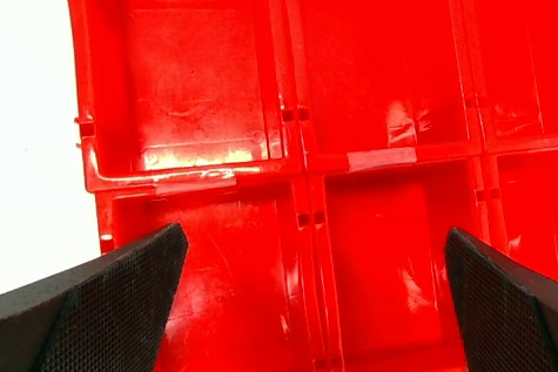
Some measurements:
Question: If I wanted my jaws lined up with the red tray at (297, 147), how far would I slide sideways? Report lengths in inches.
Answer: Left 0.6 in.

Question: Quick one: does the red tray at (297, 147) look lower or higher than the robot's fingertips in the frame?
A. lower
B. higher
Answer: B

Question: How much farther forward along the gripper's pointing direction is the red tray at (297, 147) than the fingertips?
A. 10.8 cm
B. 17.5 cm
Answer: A

